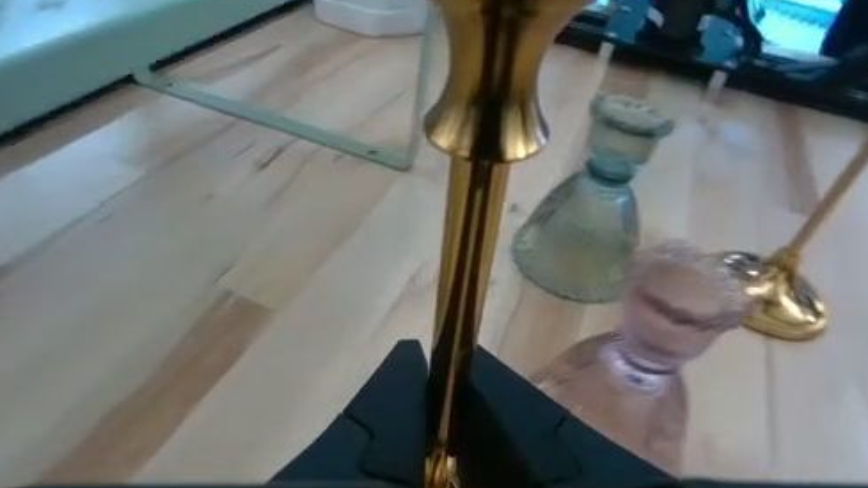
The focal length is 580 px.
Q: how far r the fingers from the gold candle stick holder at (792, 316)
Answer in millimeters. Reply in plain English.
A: Distance from the fingertips to the gold candle stick holder at (792, 316): 281 mm.
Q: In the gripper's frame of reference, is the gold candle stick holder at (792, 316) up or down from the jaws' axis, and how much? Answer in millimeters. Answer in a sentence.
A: It's 70 mm down.
